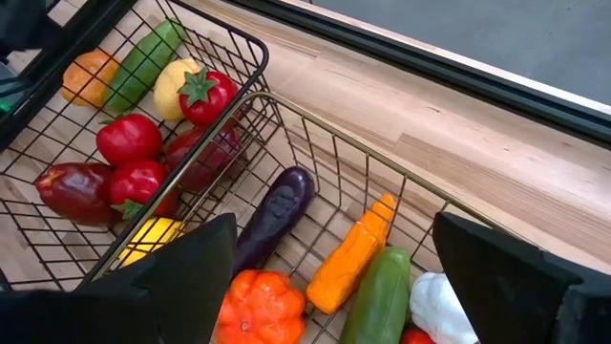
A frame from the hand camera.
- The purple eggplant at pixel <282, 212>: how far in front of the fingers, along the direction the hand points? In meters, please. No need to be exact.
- approximately 0.18 meters
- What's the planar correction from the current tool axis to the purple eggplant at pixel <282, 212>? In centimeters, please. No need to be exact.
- left by 4 centimeters, down by 9 centimeters
